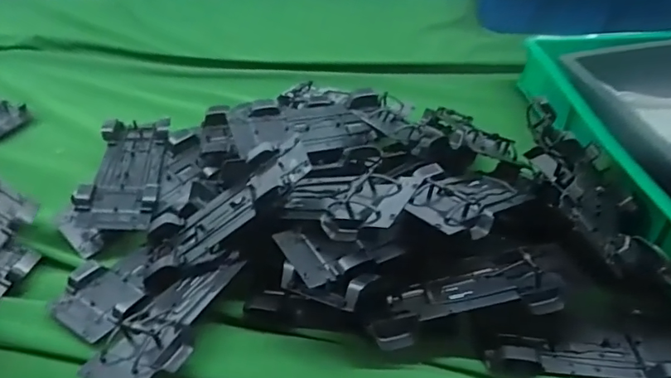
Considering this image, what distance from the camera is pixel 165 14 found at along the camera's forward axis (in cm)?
104.8

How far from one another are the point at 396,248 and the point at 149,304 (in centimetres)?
22.8

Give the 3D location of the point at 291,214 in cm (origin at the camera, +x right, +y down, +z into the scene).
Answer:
(-4.0, 2.3, 44.1)

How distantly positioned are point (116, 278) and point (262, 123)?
0.223 metres

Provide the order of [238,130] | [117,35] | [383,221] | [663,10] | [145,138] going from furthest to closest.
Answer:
[117,35] → [663,10] → [145,138] → [238,130] → [383,221]

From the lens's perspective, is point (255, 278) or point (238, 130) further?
point (238, 130)

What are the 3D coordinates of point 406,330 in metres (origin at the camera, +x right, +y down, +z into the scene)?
(0.060, 0.120, 0.416)

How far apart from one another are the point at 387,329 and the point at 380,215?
99 millimetres

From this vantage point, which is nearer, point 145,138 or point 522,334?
point 522,334

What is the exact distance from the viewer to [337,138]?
575 millimetres

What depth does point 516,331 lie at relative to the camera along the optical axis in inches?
17.19

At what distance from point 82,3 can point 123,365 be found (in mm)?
918

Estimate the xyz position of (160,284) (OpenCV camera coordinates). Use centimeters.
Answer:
(-16.5, 9.0, 46.2)

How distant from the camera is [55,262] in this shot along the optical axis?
0.508 meters

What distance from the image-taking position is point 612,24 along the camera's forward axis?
91.9cm

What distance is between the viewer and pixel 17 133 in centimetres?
68.9

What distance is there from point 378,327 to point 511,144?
279 mm

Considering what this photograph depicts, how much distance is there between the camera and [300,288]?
400 millimetres

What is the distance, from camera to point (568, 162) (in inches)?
19.57

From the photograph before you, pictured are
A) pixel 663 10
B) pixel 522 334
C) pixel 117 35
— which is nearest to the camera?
pixel 522 334

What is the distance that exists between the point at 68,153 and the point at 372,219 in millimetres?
491

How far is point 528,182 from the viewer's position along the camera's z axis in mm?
513
